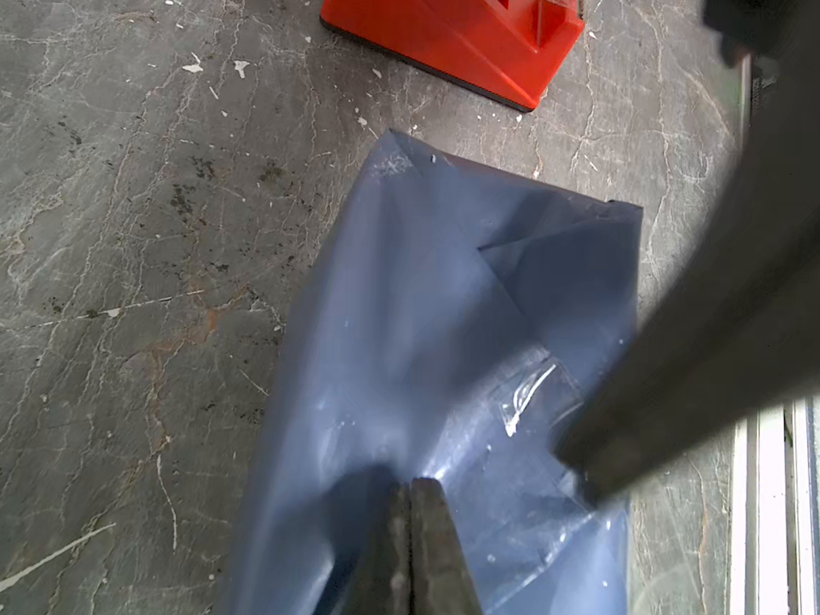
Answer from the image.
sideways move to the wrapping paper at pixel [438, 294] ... Right: 0.006 metres
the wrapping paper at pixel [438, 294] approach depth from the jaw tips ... 0.025 metres
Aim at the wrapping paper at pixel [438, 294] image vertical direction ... Up
